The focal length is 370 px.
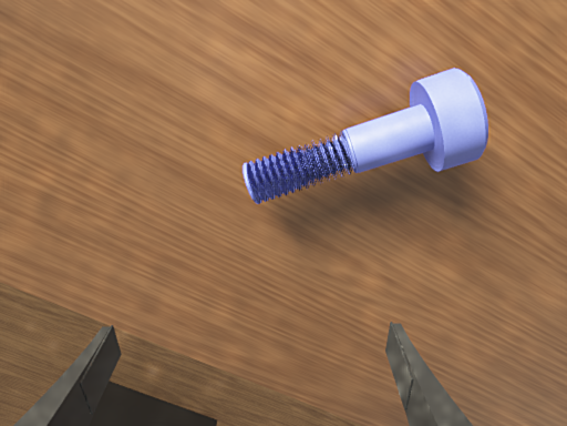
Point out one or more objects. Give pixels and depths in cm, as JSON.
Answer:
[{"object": "bolt", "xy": [387, 139], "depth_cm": 14.6}]

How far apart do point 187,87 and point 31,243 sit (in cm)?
12.6

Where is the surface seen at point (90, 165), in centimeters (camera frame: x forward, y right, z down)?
(18.1, -9.5, -2.3)

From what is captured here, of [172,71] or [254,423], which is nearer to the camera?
[172,71]

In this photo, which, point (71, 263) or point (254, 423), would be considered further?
point (254, 423)

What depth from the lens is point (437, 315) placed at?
0.224 metres

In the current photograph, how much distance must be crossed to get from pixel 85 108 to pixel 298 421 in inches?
67.56

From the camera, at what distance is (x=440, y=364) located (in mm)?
243

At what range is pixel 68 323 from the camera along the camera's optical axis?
1.341 meters

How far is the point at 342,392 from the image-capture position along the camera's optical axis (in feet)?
0.837

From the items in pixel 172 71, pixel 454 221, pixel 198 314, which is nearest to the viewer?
pixel 172 71

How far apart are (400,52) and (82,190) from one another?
16.5 cm

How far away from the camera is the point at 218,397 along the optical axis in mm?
1523

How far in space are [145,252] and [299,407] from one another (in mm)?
1573

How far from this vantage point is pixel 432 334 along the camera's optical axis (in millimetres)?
231

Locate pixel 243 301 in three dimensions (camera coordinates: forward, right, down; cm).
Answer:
(21.9, -2.4, 5.3)

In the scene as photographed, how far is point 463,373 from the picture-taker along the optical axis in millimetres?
246

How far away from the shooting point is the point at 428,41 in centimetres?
15.5
